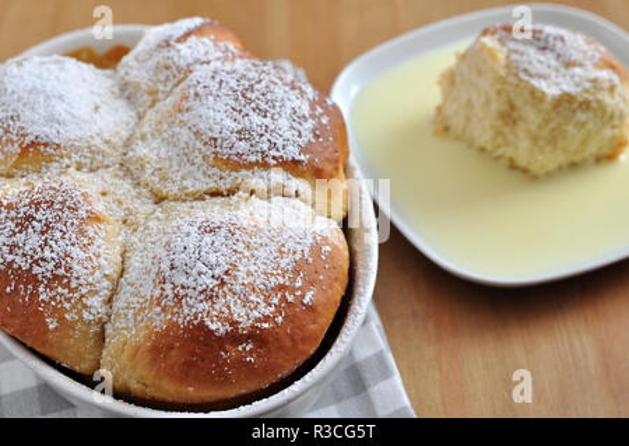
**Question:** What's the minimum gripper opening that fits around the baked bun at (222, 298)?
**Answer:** Something like 3.9 inches.

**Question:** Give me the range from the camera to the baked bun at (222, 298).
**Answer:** Estimated at 14.6 inches.

